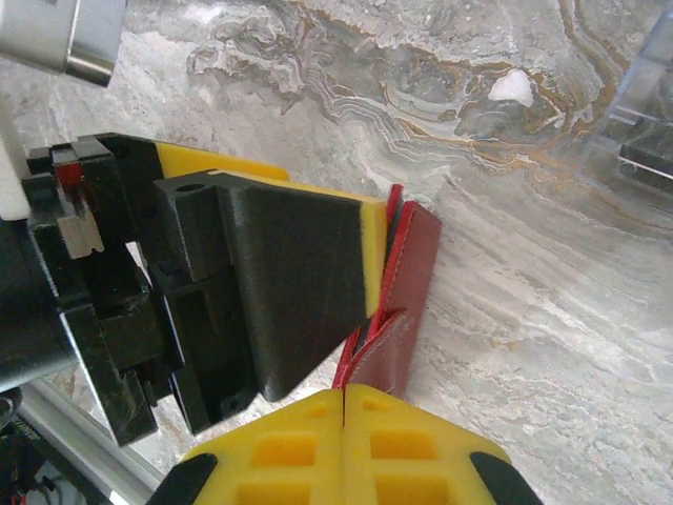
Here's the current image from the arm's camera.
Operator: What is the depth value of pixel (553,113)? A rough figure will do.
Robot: 20 cm
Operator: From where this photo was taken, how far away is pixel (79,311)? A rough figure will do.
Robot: 9 cm
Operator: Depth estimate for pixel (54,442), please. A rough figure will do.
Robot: 32 cm
